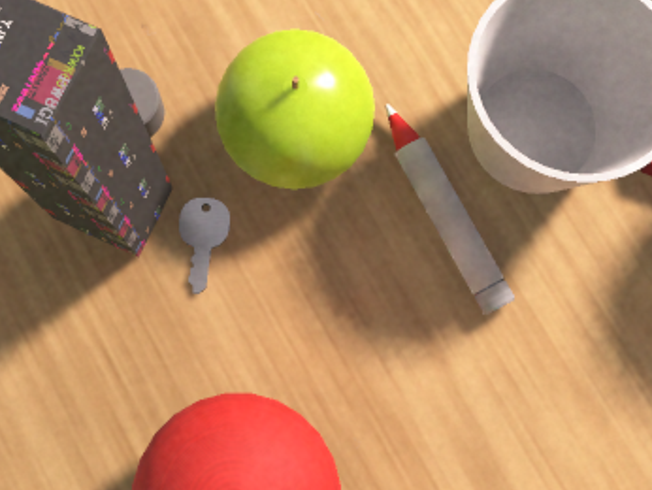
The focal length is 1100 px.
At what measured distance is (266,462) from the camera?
40.2 cm

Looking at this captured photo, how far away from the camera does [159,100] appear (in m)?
0.47

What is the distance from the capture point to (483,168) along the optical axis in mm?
496

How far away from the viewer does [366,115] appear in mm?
450

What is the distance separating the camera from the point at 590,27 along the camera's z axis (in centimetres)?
45.9

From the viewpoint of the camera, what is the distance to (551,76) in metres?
0.50

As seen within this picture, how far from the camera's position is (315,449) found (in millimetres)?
418
